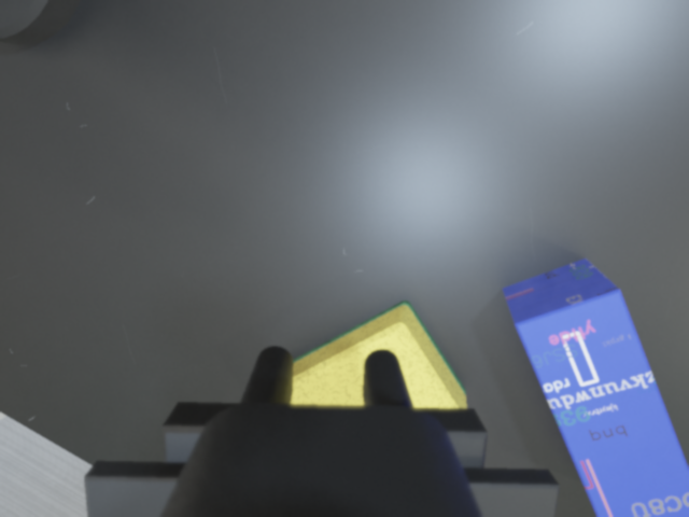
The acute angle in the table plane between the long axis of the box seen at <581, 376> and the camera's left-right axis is 64°.
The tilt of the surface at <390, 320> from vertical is 0°.
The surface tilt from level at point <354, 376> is 0°.
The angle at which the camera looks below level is 70°.
